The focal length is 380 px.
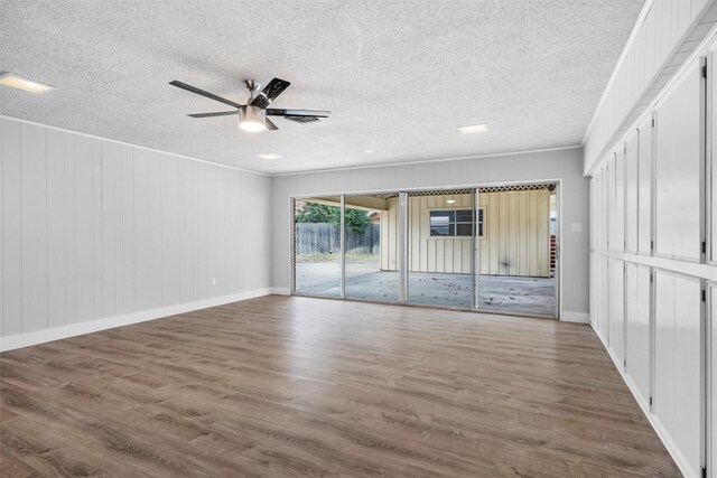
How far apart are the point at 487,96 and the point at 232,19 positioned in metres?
2.55

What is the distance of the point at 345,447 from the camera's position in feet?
7.68

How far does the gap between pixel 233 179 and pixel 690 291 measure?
24.1ft

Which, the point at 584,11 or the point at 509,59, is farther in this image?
the point at 509,59

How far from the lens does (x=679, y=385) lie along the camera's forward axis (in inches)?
80.8

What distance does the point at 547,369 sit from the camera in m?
3.68

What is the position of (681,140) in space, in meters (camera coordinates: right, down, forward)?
(1.70, -0.52, 2.00)

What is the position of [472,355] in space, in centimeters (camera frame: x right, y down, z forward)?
(124, 127, 414)

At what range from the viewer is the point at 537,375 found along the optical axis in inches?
139

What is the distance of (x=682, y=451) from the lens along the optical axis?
2029 millimetres

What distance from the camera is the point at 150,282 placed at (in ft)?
20.1

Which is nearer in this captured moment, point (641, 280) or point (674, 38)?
point (674, 38)

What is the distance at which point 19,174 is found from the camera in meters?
4.55

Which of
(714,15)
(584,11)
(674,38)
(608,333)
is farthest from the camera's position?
(608,333)

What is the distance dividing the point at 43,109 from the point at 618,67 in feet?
18.8

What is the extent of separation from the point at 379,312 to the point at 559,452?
171 inches

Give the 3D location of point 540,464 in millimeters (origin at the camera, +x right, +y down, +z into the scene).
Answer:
(1036, 1282, 2156)

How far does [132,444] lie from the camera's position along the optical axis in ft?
7.80

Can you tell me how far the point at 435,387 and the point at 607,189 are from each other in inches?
111

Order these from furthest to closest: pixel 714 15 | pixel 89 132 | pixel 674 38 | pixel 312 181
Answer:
pixel 312 181 → pixel 89 132 → pixel 674 38 → pixel 714 15

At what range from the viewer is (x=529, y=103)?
4.06m

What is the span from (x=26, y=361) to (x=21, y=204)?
1888 mm

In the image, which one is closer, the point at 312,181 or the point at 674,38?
the point at 674,38
